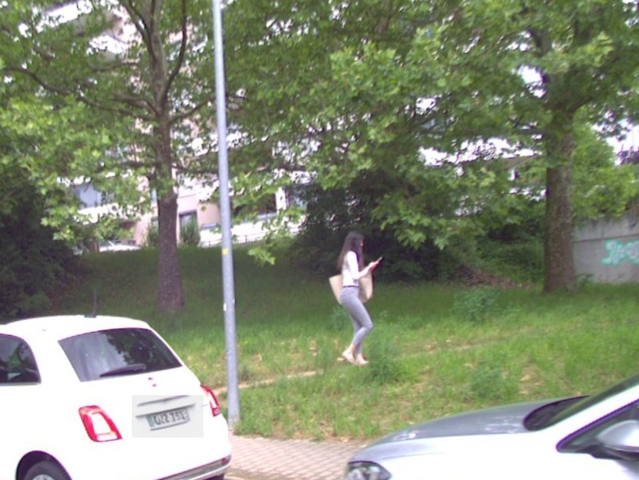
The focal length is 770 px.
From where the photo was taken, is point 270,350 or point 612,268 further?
point 612,268

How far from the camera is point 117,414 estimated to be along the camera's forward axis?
474 cm

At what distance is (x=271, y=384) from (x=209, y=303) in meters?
10.0

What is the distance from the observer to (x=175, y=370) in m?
5.47

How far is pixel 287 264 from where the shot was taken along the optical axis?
26.4 m

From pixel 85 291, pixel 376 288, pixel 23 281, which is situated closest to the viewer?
pixel 23 281

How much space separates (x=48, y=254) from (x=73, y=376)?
19.7 metres

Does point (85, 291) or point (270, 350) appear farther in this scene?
point (85, 291)

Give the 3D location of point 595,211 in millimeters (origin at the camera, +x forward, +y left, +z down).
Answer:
(27418, -8485, -737)

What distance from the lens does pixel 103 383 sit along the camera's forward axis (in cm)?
486

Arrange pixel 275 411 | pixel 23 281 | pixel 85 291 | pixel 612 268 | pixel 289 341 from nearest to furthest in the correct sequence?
pixel 275 411 → pixel 289 341 → pixel 23 281 → pixel 85 291 → pixel 612 268

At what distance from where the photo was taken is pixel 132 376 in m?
5.05

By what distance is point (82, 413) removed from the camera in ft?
15.3

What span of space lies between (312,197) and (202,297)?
530 cm

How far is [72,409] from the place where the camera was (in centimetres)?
466

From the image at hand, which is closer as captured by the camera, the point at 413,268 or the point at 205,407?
the point at 205,407

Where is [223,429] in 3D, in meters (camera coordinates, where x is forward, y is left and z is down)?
(5.42, 0.67, 1.32)

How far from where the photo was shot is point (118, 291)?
2162 centimetres

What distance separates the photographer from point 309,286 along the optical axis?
878 inches

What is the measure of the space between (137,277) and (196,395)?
18.0m

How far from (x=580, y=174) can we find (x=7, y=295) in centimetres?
6502

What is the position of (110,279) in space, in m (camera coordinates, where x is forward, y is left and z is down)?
(22.80, 6.30, 1.13)

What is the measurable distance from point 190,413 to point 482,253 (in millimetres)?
23536
